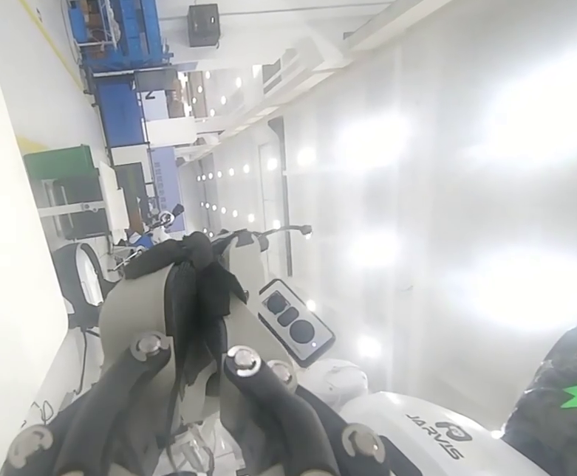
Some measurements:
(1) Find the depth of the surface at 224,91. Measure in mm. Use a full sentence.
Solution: The depth of the surface at 224,91 is 6902mm.
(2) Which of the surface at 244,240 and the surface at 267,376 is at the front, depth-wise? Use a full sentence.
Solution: For the surface at 244,240 versus the surface at 267,376, closer to the camera is the surface at 267,376.
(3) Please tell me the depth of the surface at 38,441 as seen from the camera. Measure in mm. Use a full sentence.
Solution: As far as I can tell, the surface at 38,441 is 56mm from the camera.
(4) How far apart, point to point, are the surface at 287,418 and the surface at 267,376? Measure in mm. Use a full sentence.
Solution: The surface at 287,418 and the surface at 267,376 sit about 13mm from each other.
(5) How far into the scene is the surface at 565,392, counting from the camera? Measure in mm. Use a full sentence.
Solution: The range from the camera to the surface at 565,392 is 527mm.
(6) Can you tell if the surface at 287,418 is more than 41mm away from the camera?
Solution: yes
